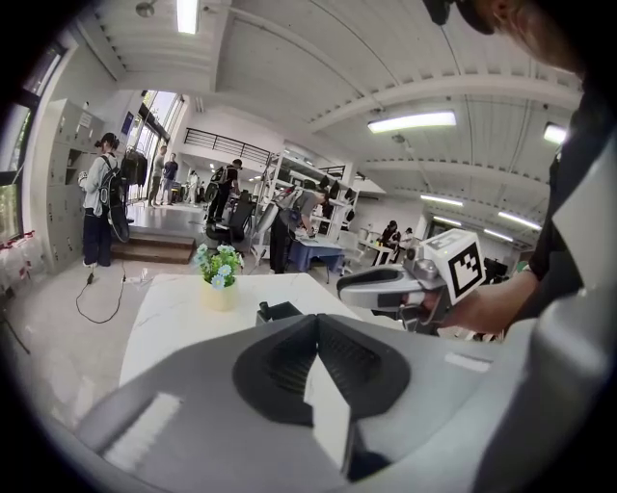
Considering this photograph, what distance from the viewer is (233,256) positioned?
0.394m

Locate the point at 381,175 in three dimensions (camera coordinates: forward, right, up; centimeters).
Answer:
(413.7, 226.5, 223.0)

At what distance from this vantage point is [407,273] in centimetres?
18.3

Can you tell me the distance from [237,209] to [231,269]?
2267 millimetres

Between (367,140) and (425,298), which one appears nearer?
(425,298)

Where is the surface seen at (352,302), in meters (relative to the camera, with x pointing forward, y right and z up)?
(0.177, 0.054, -0.075)

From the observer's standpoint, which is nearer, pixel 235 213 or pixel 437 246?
pixel 437 246

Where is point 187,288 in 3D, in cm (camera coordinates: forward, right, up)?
(39.7, -41.8, -14.8)

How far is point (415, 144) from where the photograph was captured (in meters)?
2.075

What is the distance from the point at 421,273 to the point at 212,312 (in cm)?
49.5

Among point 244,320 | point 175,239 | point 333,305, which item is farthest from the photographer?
point 175,239

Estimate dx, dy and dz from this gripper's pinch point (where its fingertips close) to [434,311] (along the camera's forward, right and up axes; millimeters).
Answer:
(21, 137, -25)

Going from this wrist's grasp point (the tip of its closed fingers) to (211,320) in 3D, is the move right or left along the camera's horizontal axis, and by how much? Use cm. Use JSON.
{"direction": "left", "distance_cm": 27.8}

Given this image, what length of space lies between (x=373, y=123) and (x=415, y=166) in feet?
6.004

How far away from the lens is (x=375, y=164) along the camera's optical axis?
342.0cm

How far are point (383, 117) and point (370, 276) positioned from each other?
9.142 ft

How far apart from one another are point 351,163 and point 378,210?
2.551 meters

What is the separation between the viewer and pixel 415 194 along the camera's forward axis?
4.228 meters

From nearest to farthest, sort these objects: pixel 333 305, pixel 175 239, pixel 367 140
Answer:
1. pixel 333 305
2. pixel 175 239
3. pixel 367 140

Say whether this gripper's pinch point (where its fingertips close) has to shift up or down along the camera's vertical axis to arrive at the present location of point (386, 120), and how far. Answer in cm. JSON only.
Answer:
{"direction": "up", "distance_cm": 169.1}

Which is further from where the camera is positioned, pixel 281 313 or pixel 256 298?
pixel 256 298

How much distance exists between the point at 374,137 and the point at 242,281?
333.8 cm

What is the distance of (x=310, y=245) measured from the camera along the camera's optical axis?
196.1 cm

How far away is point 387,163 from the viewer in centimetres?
316.0

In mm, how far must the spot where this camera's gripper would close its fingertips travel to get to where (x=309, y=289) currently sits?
570

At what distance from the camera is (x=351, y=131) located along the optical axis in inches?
96.19

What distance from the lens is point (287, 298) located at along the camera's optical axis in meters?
0.546
